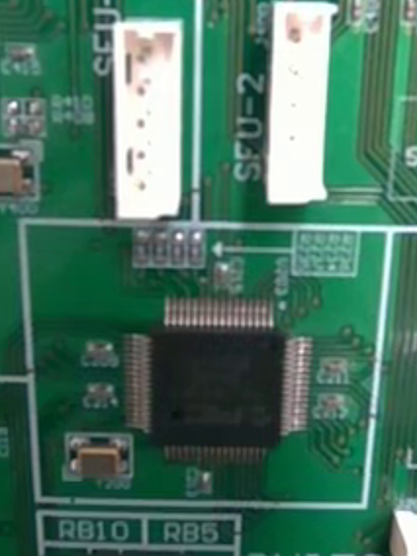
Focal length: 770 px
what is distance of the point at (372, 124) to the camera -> Seen from the camera, the point at (372, 124) lies at a depth of 5.2 cm.
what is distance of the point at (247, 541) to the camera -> Seen from the camera, the point at (247, 541) lies at a depth of 6.4 cm.
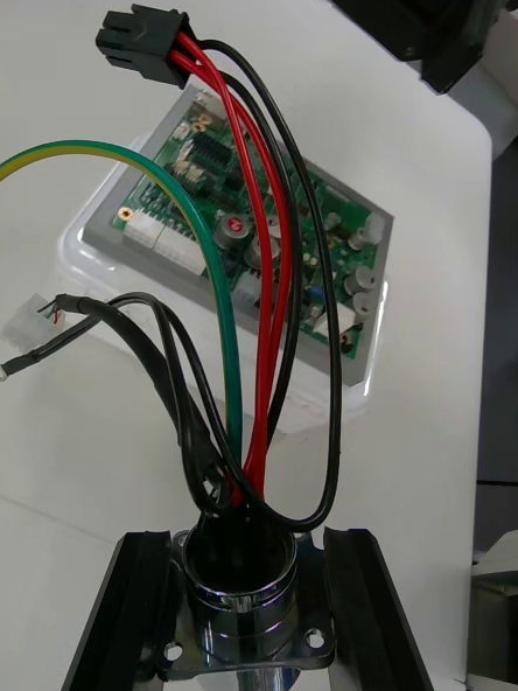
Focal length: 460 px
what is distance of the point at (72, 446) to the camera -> Seen from the camera, the point at (72, 446) lies at a depth of 33.8 cm.
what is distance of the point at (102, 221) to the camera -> Seen from the camera, the point at (102, 221) lies at a depth of 25.1 cm.
